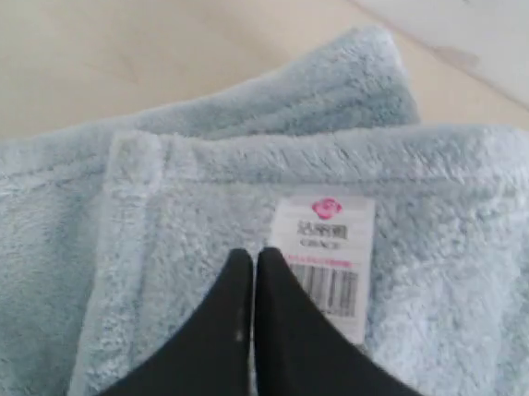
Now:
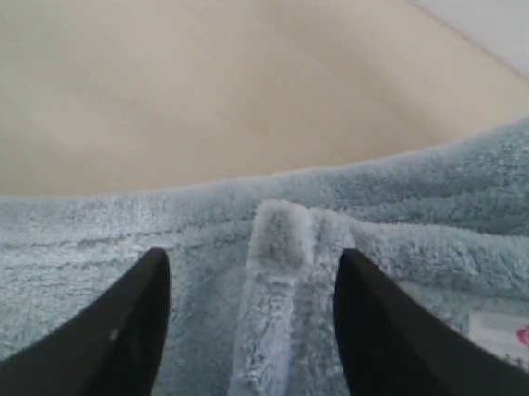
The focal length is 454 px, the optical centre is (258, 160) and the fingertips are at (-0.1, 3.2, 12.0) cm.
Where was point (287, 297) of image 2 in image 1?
[139, 207]
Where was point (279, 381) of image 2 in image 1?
[134, 272]
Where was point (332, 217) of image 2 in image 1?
[178, 140]
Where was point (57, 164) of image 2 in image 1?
out of view
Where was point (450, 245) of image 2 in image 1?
[266, 147]
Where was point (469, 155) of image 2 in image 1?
[286, 77]
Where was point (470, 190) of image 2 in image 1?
[288, 105]
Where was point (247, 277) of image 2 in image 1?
[104, 196]
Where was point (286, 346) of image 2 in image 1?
[140, 245]
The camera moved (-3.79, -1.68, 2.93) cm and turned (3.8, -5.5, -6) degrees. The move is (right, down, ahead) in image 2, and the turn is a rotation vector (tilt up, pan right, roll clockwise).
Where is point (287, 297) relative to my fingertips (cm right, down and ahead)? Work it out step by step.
Same point in image 1: (139, 207)
Lens distortion: small
Without the rotation = (139, 207) rotated by (-3.8, 5.5, 6) degrees = (178, 226)
Parallax in x = 178 - 287 = -109 px
Pixels from centre = 178 - 258 = -80 px
Depth = (focal length * move right - pixels from centre * move ahead) / parallax = (454 * (-3.79) - (-80) * 2.93) / (-109) = (-1720.66 - (-234.4)) / (-109) = -1486.26 / (-109) = 13.6 cm
Right of the camera = (x - centre x) * depth / focal length = (287 - 258) * 13.6 / 454 = 0.9 cm
Down from the camera = (y - centre y) * depth / focal length = (297 - 160) * 13.6 / 454 = 4.1 cm
Offset = (right, down, depth) - fingertips = (0.9, 4.1, 13.6) - (-0.1, 3.2, 12.0) = (1.0, 0.9, 1.6) cm
Between the fingers? maybe
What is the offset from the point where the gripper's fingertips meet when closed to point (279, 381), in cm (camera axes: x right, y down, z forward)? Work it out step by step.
Same point in image 1: (134, 272)
Lens distortion: small
Without the rotation = (134, 272) rotated by (-3.8, 5.5, 6) degrees = (166, 290)
Parallax in x = 166 - 279 = -113 px
Pixels from centre = 166 - 258 = -92 px
Depth = (focal length * move right - pixels from centre * move ahead) / parallax = (454 * (-3.79) - (-92) * 2.93) / (-113) = (-1720.66 - (-269.56)) / (-113) = -1451.1 / (-113) = 12.8 cm
Right of the camera = (x - centre x) * depth / focal length = (279 - 258) * 12.8 / 454 = 0.6 cm
Down from the camera = (y - centre y) * depth / focal length = (381 - 160) * 12.8 / 454 = 6.2 cm
Offset = (right, down, depth) - fingertips = (0.6, 6.2, 12.8) - (-0.1, 3.2, 12.0) = (0.7, 3.0, 0.8) cm
Between the fingers? no
